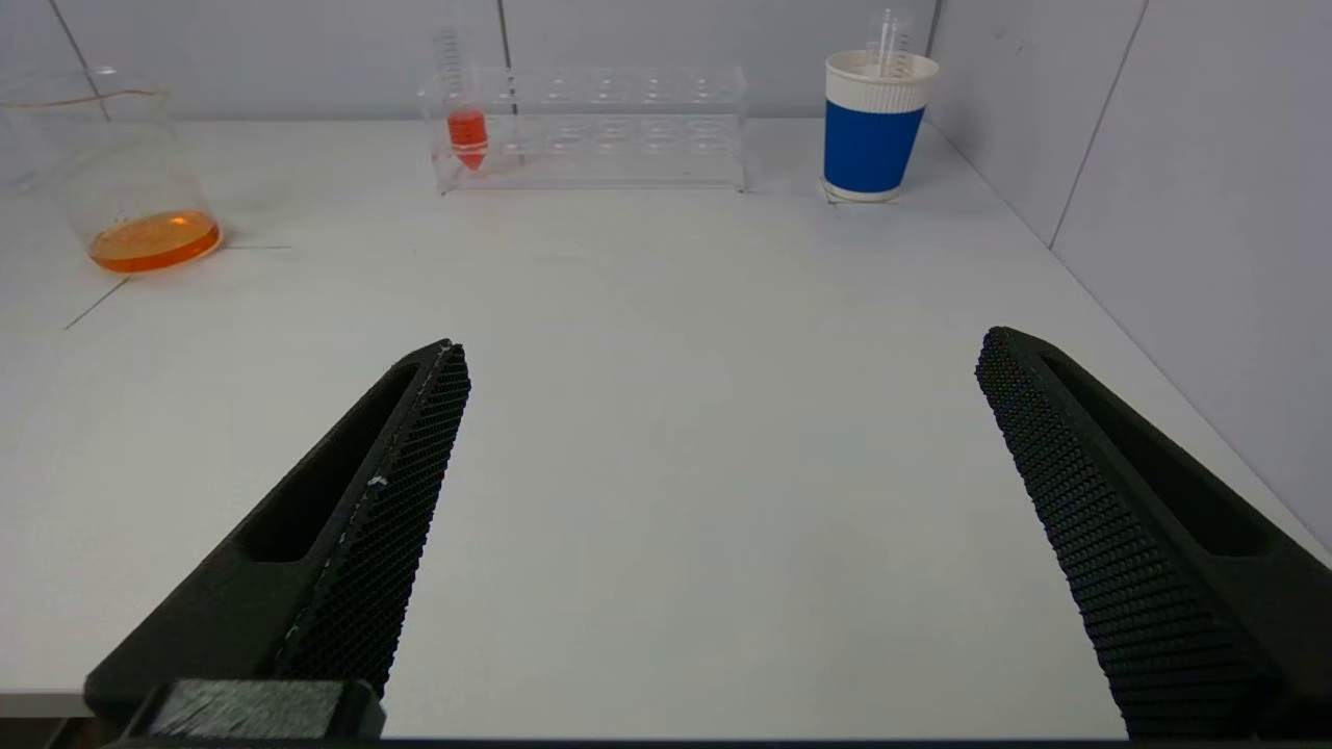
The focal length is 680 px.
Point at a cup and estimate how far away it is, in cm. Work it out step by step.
Position in the image: (876, 102)
Opposite edges: (879, 201), (881, 76)
Size in pixels = sqrt((881 - 879)^2 + (201 - 76)^2) = 125 px
True size: about 8.8 cm
Depth = focal length * true size / size in pixels = 680 * 8.8 / 125 = 47.9 cm
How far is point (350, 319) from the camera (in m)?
0.386
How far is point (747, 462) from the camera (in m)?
0.298
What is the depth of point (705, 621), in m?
0.238
